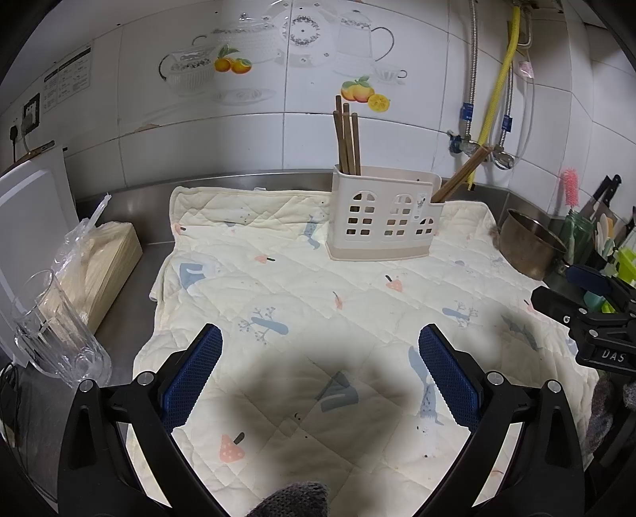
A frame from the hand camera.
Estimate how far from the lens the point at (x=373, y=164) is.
46.3 centimetres.
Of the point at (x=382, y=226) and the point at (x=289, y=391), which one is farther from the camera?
The point at (x=382, y=226).
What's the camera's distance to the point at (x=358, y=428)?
18.1 centimetres.
